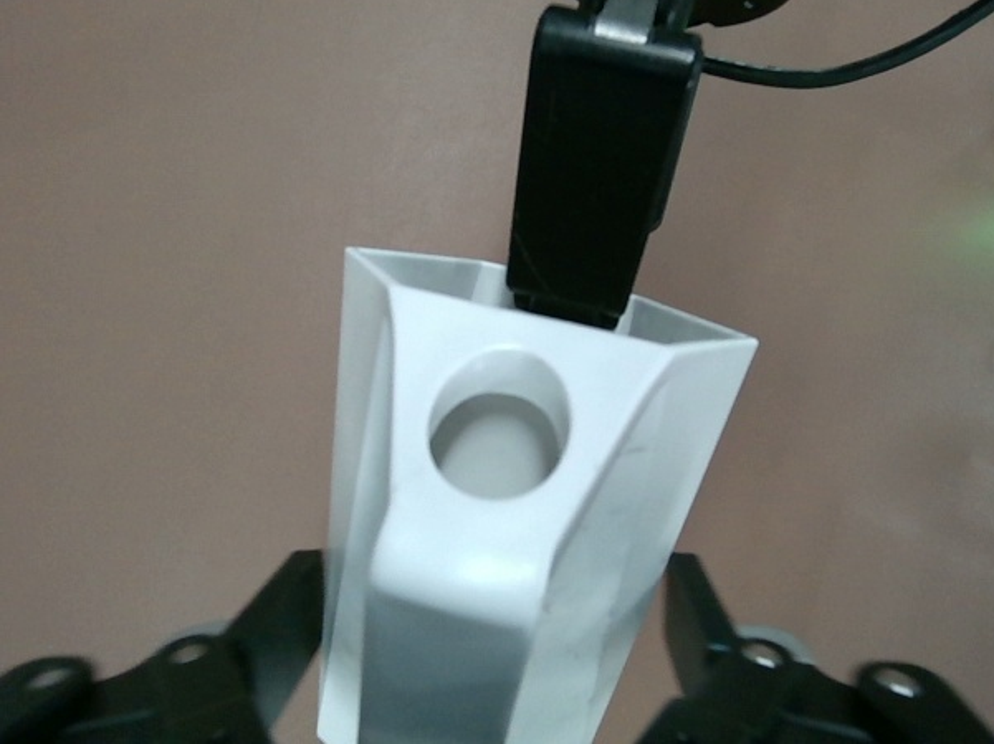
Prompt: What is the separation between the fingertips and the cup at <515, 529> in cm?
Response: 7.6 cm, roughly.

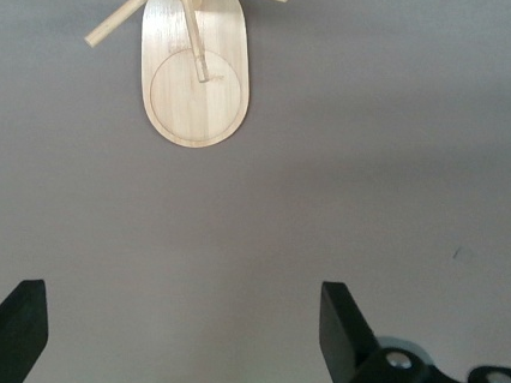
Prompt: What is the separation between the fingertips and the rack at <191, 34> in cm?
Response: 31.3 cm, roughly.

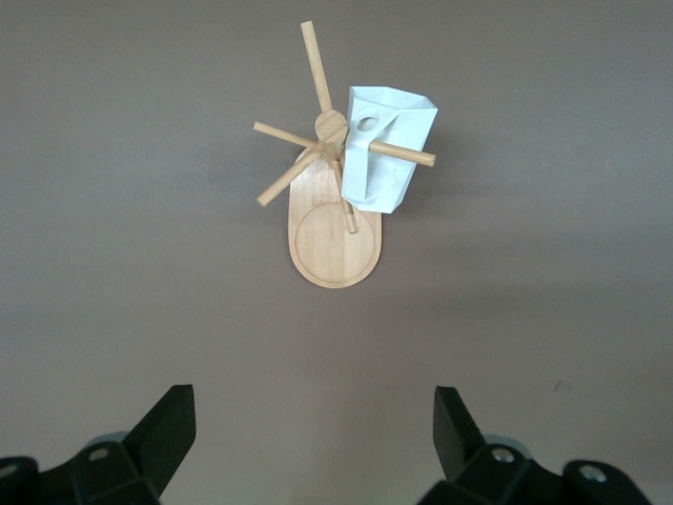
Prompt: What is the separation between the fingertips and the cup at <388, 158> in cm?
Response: 24.9 cm, roughly.

